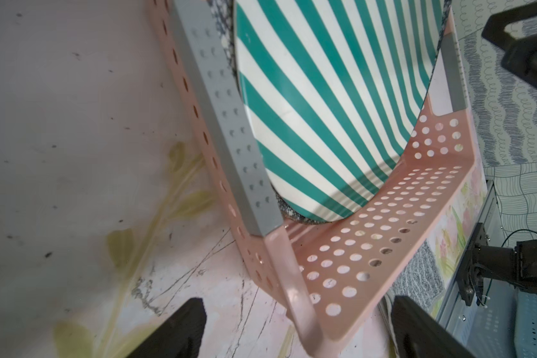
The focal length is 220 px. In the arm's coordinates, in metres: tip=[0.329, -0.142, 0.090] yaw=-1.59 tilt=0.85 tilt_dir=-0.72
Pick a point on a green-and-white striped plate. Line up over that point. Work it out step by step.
Green-and-white striped plate: pixel (335, 61)
Going straight down, the gripper lands at: (298, 309)
Offset right in the picture ~ 0.039 m
Offset up in the picture ~ 0.135 m
Picture right, in the arm's axes = (cos(yaw), sin(yaw)) = (cos(-1.59), sin(-1.59)) = (-0.019, -1.000)
Picture up, in the arm's axes = (-sin(yaw), cos(yaw)) = (1.000, -0.019)
Move = offset right * picture right + offset up * picture up = 0.039 * (-0.019, -1.000) + 0.135 * (1.000, -0.019) = (0.134, -0.042) m
New position = tip + move = (0.329, -0.142) + (0.134, -0.042) = (0.463, -0.184) m
Length of the move = sqrt(0.134**2 + (-0.042)**2) = 0.140 m
Lined up before the move (within 0.02 m)? 0.140 >= 0.02, so no
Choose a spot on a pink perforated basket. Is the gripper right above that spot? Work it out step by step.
Pink perforated basket: pixel (327, 268)
Going straight down, the gripper lands at: (298, 309)
Offset right in the picture ~ 0.051 m
Offset up in the picture ~ 0.004 m
Picture right, in the arm's axes = (cos(yaw), sin(yaw)) = (cos(-1.59), sin(-1.59)) = (-0.019, -1.000)
Picture up, in the arm's axes = (-sin(yaw), cos(yaw)) = (1.000, -0.019)
Move = offset right * picture right + offset up * picture up = 0.051 * (-0.019, -1.000) + 0.004 * (1.000, -0.019) = (0.003, -0.051) m
New position = tip + move = (0.329, -0.142) + (0.003, -0.051) = (0.332, -0.193) m
Length of the move = sqrt(0.003**2 + (-0.051)**2) = 0.051 m
Lined up (within 0.02 m)? 0.051 >= 0.02, so no
